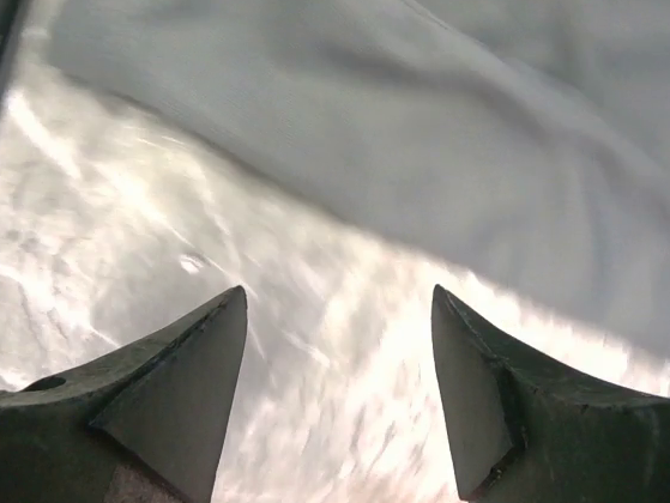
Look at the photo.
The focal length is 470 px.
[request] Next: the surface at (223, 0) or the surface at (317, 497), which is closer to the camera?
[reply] the surface at (223, 0)
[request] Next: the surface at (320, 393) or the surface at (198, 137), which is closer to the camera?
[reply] the surface at (198, 137)
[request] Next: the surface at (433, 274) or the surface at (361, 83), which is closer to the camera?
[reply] the surface at (361, 83)
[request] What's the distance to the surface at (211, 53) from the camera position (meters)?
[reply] 0.157 metres
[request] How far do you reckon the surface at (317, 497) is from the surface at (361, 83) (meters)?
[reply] 0.210 metres
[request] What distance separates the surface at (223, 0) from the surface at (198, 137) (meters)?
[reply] 0.045 metres
